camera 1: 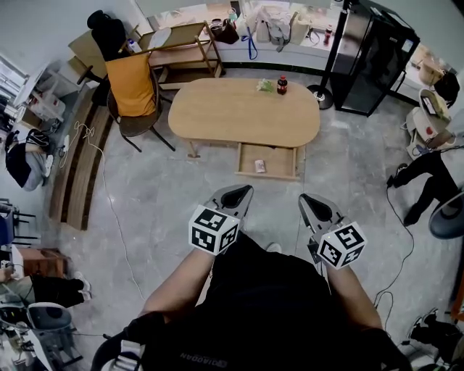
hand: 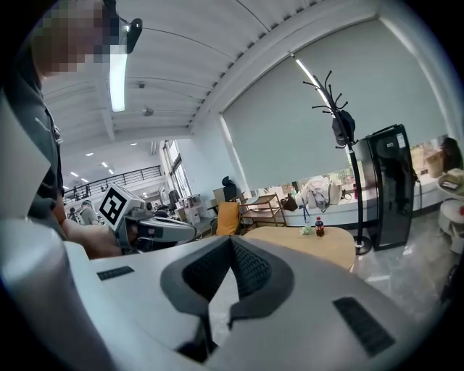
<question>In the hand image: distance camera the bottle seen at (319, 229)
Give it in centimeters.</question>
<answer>66 cm</answer>
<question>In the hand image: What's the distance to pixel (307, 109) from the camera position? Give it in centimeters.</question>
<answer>115 cm</answer>
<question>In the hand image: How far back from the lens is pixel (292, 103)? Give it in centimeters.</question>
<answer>126 cm</answer>
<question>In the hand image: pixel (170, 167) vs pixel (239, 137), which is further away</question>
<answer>Pixel (170, 167)</answer>
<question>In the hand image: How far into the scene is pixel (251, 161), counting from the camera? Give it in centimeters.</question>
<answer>206 cm</answer>
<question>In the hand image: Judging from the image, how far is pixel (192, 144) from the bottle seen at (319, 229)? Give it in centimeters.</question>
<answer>337 cm</answer>
